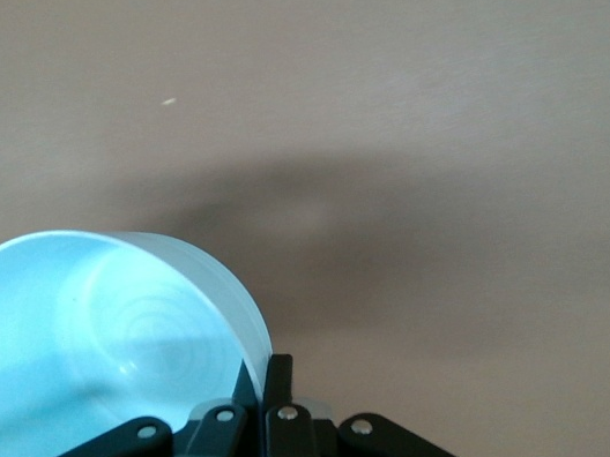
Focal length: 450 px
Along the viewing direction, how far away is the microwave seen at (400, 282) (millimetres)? Not visible
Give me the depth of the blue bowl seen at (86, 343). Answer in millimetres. 178
